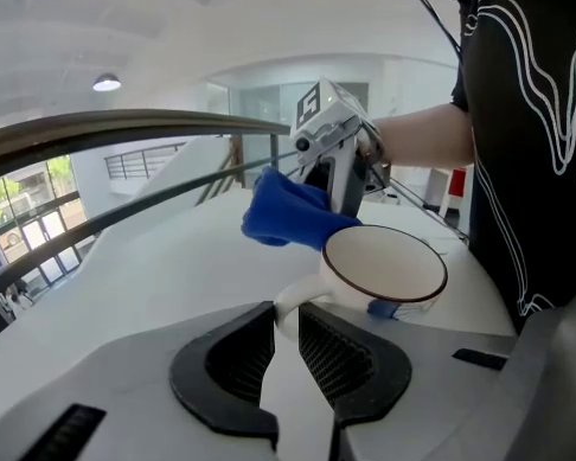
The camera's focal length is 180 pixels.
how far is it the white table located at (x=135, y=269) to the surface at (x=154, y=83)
464 cm
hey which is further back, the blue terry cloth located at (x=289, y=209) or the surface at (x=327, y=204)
the surface at (x=327, y=204)
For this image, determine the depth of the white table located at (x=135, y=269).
23 cm
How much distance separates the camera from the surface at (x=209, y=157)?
234 cm
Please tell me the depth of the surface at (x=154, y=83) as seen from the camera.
251 cm
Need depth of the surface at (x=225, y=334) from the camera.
7 cm
